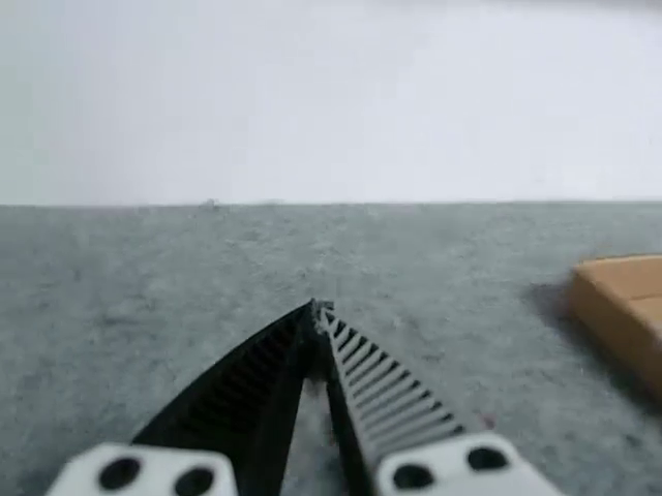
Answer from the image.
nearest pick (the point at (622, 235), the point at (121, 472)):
point at (121, 472)
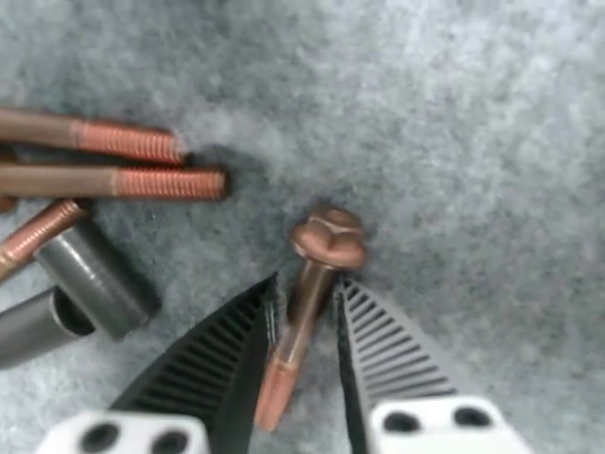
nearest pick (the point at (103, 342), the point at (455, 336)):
point at (455, 336)
